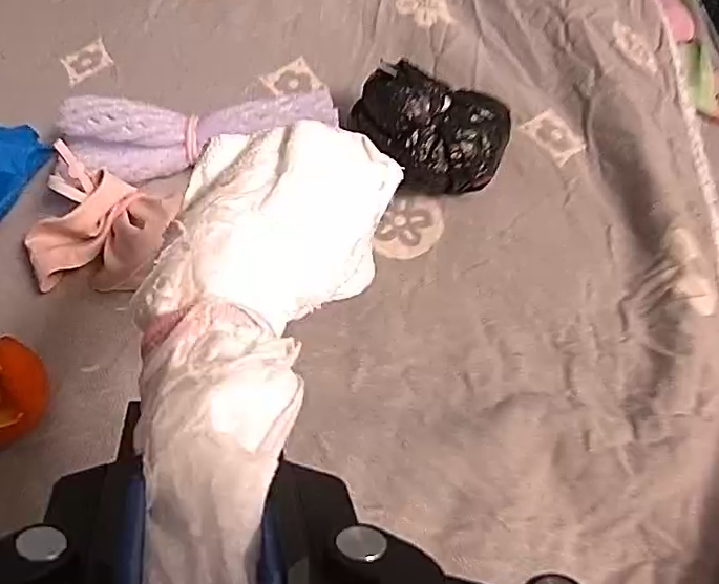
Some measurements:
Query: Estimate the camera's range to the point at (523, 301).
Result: 306 mm.
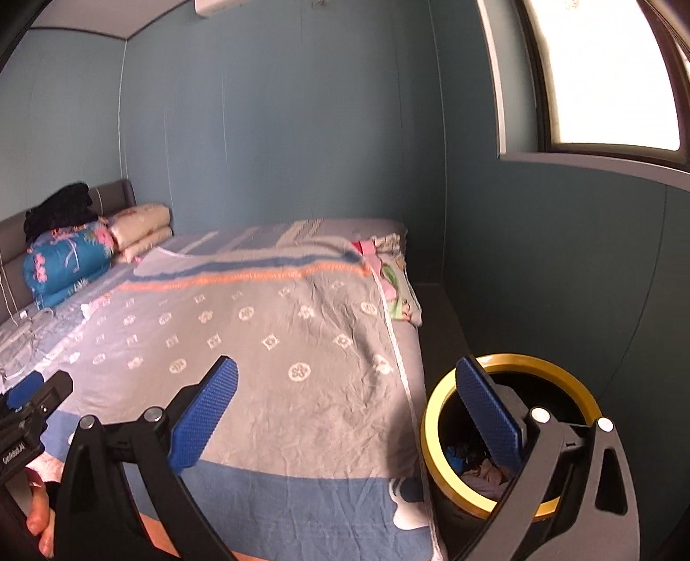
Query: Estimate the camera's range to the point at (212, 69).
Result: 1381 mm.
